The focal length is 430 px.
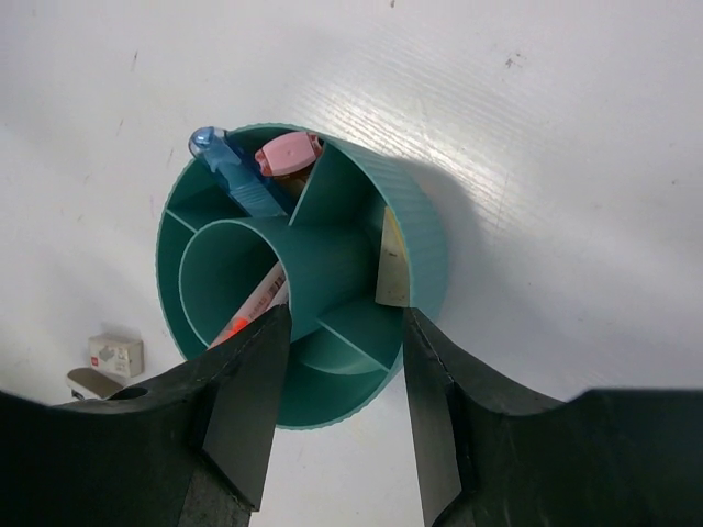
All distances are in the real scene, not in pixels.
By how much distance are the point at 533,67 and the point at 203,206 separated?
197 millimetres

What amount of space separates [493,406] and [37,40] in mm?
517

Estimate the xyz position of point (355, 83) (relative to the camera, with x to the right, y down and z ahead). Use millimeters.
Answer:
(-4, -113, 276)

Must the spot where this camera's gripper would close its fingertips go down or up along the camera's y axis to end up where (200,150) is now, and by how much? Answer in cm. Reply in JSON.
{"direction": "up", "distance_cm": 6.9}

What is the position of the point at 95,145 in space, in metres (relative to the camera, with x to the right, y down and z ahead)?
(-0.240, -0.104, 0.385)

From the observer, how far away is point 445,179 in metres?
0.26

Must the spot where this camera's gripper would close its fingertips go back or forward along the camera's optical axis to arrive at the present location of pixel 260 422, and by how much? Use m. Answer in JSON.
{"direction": "back", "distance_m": 0.039}

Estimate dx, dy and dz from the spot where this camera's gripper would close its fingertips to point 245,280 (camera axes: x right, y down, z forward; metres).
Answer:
(-0.056, -0.008, 0.082)

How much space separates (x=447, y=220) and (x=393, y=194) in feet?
0.29

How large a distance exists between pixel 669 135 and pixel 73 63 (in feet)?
1.51

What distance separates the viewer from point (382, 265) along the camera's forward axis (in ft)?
0.78

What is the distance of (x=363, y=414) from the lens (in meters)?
0.30

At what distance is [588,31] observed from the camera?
220 mm

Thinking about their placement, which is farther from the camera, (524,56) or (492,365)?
(492,365)

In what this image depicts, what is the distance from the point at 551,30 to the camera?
227 millimetres

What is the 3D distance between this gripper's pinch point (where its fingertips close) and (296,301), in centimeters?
3.5

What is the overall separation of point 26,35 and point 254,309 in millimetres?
417

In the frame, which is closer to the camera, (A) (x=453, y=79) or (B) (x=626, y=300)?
(B) (x=626, y=300)

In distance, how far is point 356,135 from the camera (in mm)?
280

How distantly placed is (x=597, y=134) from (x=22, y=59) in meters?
0.51

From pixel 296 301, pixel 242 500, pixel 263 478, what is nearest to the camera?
pixel 242 500

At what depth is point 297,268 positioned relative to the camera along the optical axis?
0.591 feet

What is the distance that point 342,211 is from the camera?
233 mm

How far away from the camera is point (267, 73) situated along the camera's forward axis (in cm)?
30.2

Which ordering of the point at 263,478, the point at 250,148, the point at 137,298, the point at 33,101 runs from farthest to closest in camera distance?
the point at 33,101 → the point at 137,298 → the point at 250,148 → the point at 263,478

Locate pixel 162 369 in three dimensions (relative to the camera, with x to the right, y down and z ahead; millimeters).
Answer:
(-178, 98, 384)

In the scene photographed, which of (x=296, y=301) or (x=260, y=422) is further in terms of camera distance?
(x=296, y=301)
